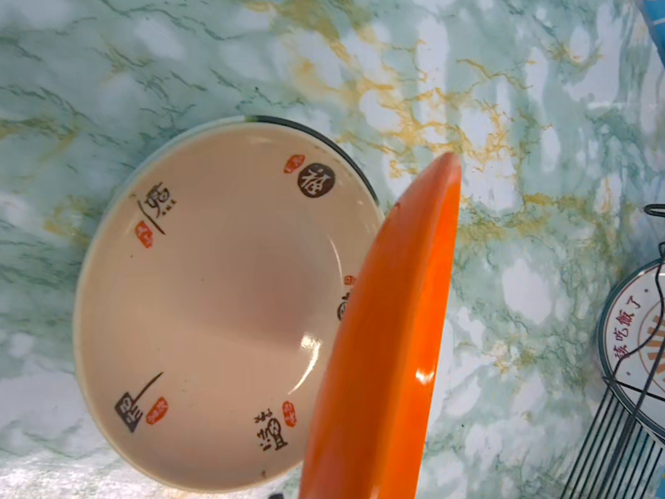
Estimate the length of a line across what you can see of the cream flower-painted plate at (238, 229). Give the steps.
Physical size ≈ 14.5 cm
Edge pixels: (153, 478), (274, 119)
Apparent size = sqrt((274 - 153)^2 + (478 - 119)^2) = 379 px
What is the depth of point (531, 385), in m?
0.372
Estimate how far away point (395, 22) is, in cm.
21.7
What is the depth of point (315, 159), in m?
0.186
